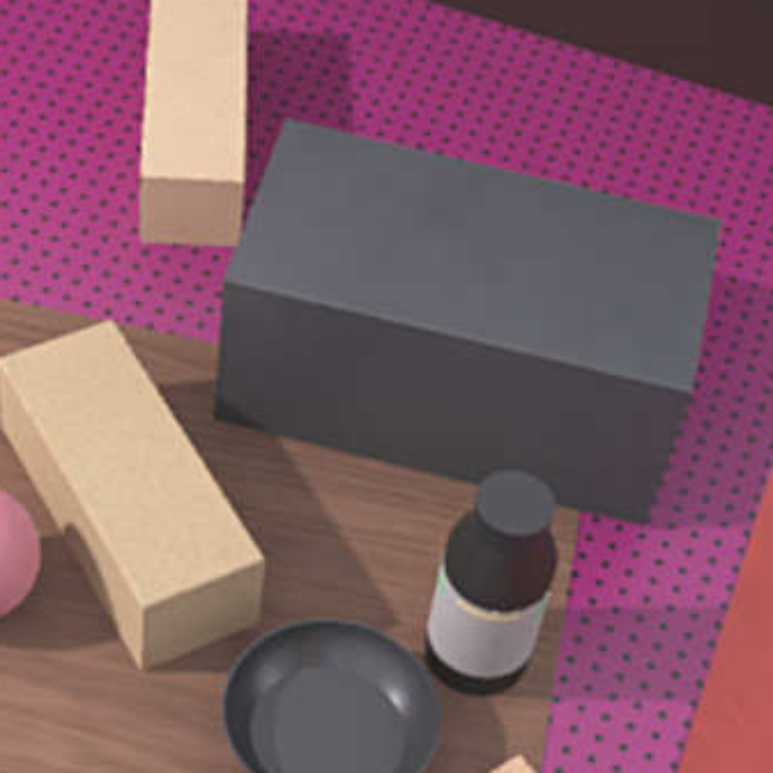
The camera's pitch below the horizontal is 49 deg.
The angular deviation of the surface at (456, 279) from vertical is 90 deg.
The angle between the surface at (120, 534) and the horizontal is 1 deg.
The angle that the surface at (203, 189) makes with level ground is 88 deg.
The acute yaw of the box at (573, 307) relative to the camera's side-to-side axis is 13 deg.
